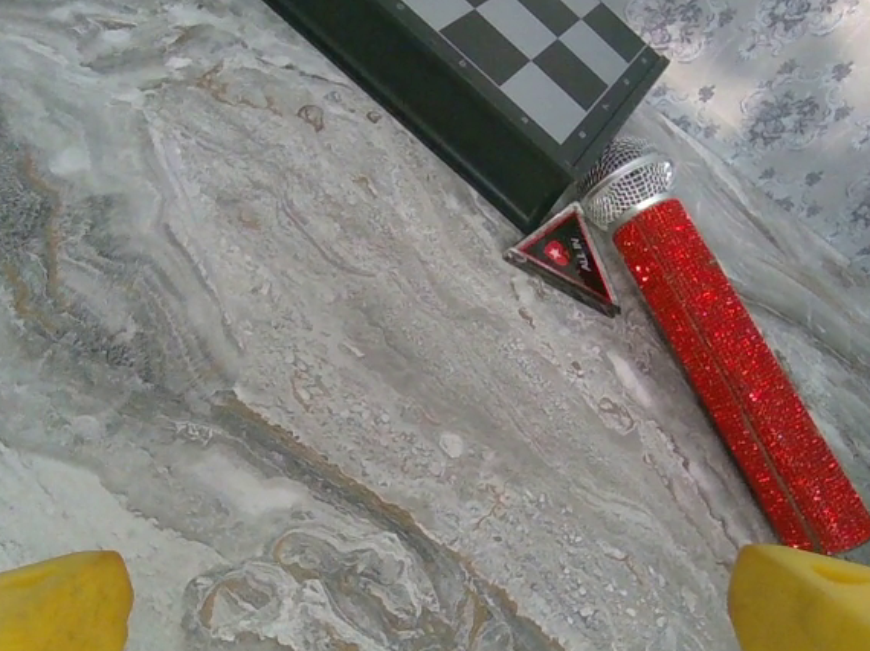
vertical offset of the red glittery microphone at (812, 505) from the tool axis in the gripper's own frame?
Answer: Down: 107 mm.
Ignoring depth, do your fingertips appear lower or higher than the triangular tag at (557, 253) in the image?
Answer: Lower.
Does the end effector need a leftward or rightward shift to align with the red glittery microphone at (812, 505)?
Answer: Right.
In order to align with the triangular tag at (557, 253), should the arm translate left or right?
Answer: Right.
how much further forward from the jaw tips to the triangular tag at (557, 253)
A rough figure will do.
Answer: 230 mm.
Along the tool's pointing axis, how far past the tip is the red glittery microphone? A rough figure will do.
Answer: 149 mm.
